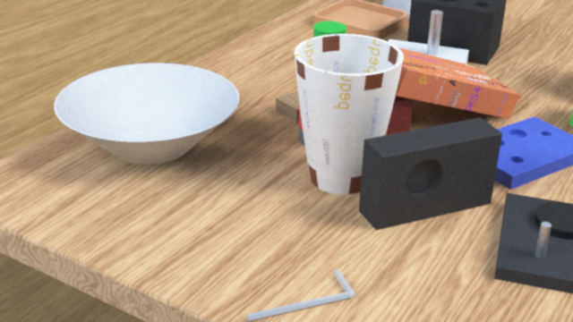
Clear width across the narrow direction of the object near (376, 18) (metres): 0.082
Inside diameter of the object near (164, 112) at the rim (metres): 0.164
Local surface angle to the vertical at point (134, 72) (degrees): 44
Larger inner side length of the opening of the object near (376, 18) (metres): 0.091
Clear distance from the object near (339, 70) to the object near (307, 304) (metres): 0.112
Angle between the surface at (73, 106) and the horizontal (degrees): 46
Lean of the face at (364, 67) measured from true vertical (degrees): 7
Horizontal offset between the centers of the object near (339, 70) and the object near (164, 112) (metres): 0.185
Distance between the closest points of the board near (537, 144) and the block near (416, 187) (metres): 0.026
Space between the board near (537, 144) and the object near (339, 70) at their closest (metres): 0.085
